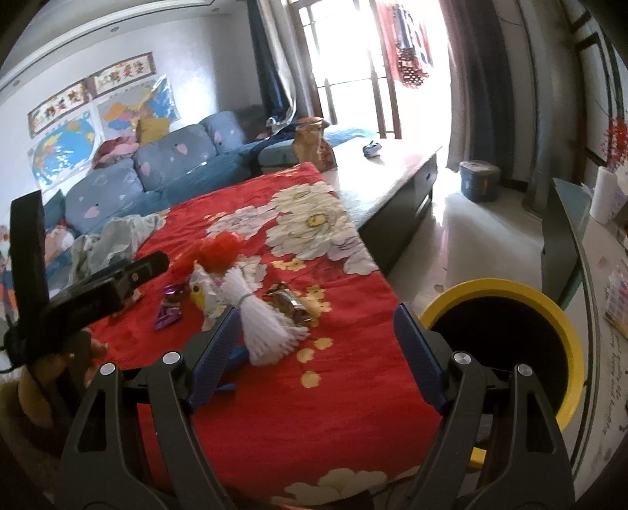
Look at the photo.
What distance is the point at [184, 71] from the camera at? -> about 218 cm
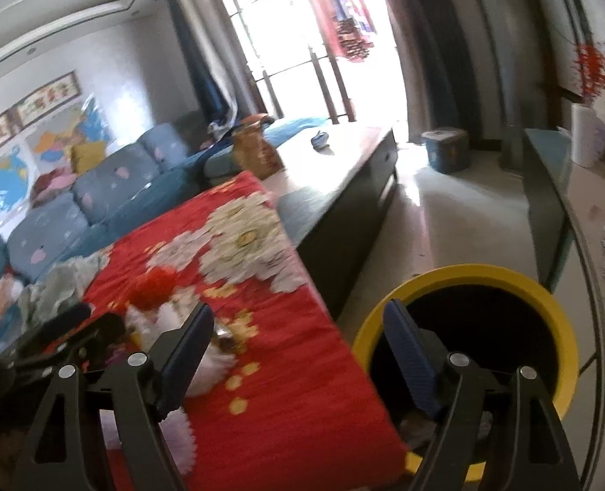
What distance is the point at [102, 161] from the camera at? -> about 215 cm
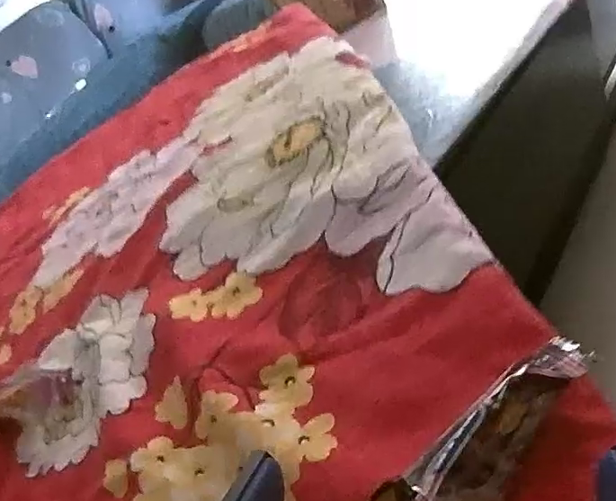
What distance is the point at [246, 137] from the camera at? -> about 36 cm
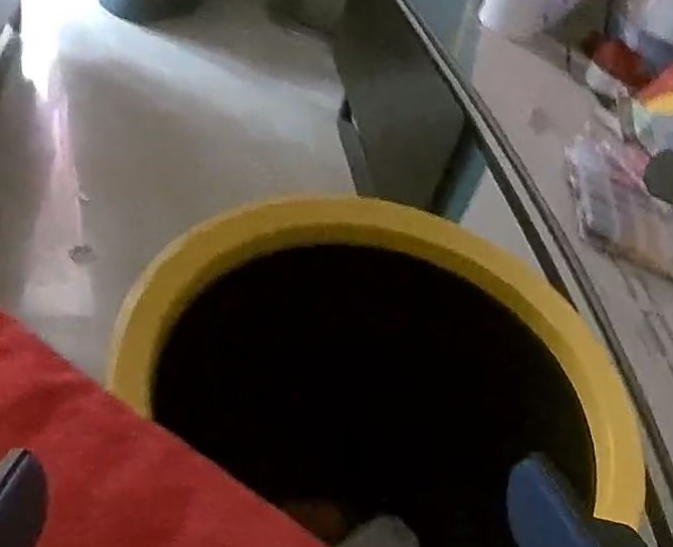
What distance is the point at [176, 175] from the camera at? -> about 118 cm
